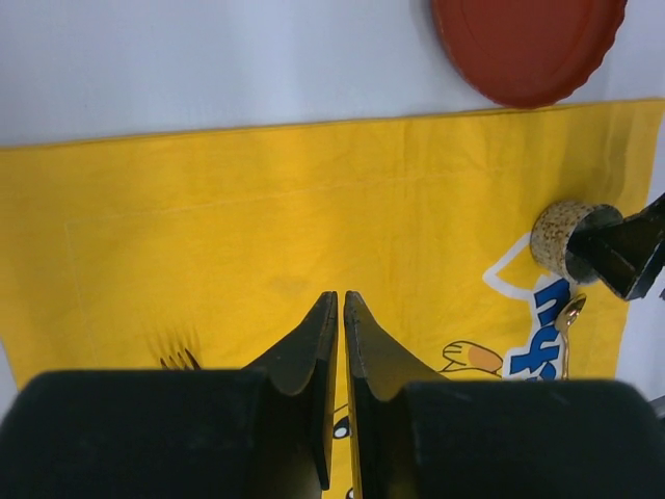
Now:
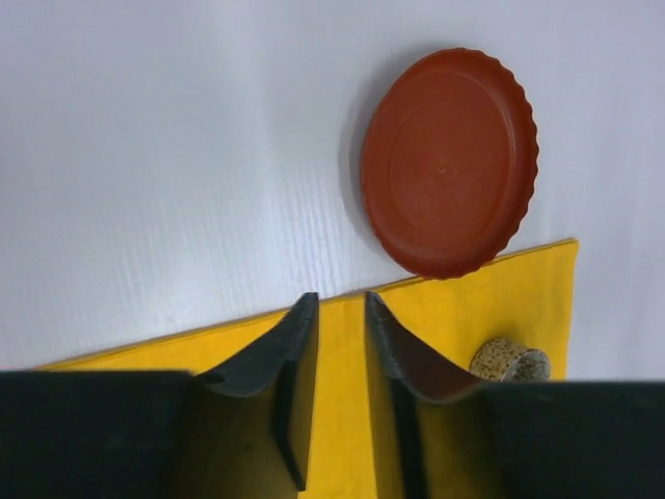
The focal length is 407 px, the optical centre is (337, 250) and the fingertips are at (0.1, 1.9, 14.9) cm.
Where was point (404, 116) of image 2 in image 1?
out of view
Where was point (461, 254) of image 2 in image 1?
[538, 85]
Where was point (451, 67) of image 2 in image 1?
out of view
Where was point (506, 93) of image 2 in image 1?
out of view
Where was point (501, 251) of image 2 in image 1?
[581, 86]
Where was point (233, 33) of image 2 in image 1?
out of view
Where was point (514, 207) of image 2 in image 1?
[600, 38]
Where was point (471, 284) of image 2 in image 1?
[543, 129]
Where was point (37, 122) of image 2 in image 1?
out of view
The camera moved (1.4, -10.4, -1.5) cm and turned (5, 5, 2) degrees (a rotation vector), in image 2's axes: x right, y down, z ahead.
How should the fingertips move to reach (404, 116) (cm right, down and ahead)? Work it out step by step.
In image 1: out of view, so can't triangulate
Estimated depth: about 29.6 cm
Right of the camera = (x - centre x) * depth / focal length = (404 - 337) * 29.6 / 407 = 4.9 cm
Down from the camera = (y - centre y) * depth / focal length = (116 - 250) * 29.6 / 407 = -9.7 cm
Offset = (right, down, depth) - fingertips = (4.9, -9.7, 29.6) - (0.1, 1.9, 14.9) = (4.8, -11.6, 14.7) cm
Between the fingers? no
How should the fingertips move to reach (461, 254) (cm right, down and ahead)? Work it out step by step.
In image 1: (538, 85)
Lens distortion: small
Without the rotation = (538, 85) rotated by (-5, -5, -2) degrees = (485, 124)
Parallax in y = 124 - 254 = -130 px
Pixels from centre = 124 - 250 = -126 px
Depth = (focal length * move down - pixels from centre * move ahead) / parallax = (407 * (-10.4) - (-126) * (-1.5)) / (-130) = (-4232.8 - 189) / (-130) = -4421.8 / (-130) = 34.0 cm
Right of the camera = (x - centre x) * depth / focal length = (461 - 337) * 34.0 / 407 = 10.4 cm
Down from the camera = (y - centre y) * depth / focal length = (254 - 250) * 34.0 / 407 = 0.3 cm
Offset = (right, down, depth) - fingertips = (10.4, 0.3, 34.0) - (0.1, 1.9, 14.9) = (10.3, -1.6, 19.1) cm
Between the fingers? no
